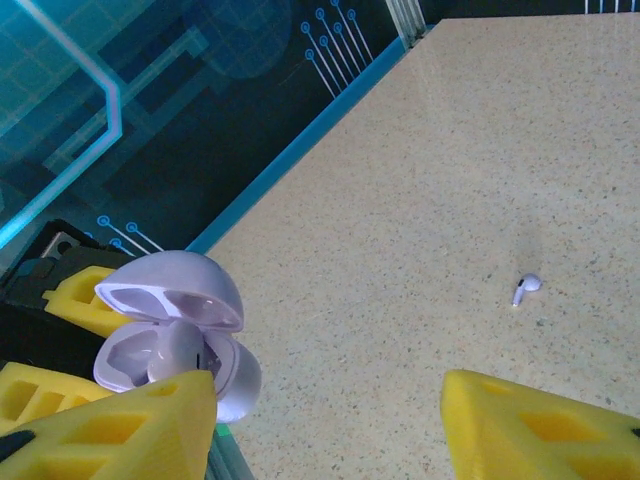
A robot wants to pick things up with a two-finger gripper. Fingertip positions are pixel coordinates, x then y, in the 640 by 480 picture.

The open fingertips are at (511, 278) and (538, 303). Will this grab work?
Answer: Yes

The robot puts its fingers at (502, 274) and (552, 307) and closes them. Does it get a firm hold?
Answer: Yes

